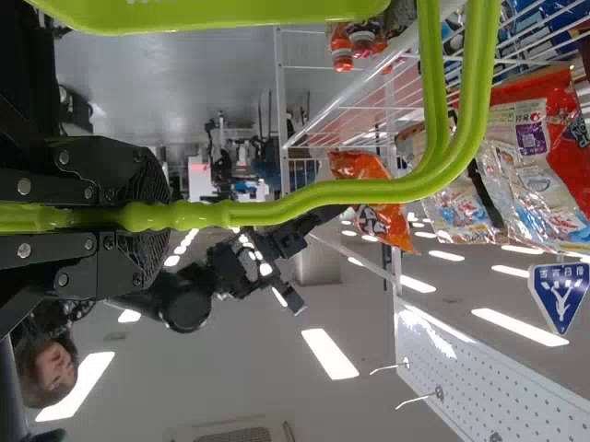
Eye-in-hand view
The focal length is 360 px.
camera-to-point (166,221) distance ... 0.147 m
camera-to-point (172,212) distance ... 0.146 m
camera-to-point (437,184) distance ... 0.144 m
